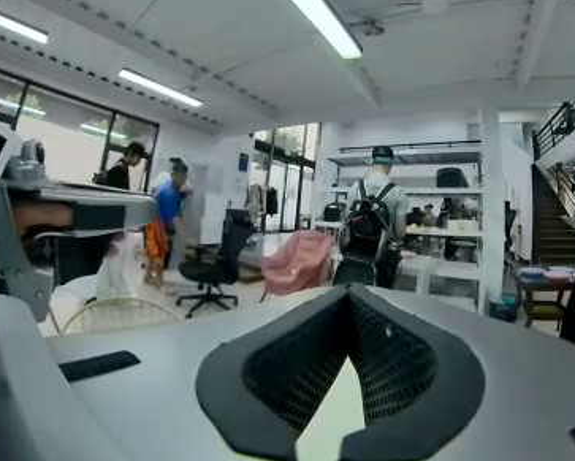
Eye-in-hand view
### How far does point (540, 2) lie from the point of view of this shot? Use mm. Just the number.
536

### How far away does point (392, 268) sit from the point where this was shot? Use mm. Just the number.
1514

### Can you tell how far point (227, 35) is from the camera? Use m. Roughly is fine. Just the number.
2.01

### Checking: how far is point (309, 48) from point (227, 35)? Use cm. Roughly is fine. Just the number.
90

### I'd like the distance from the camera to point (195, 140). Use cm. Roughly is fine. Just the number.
491

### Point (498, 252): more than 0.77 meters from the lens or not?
yes

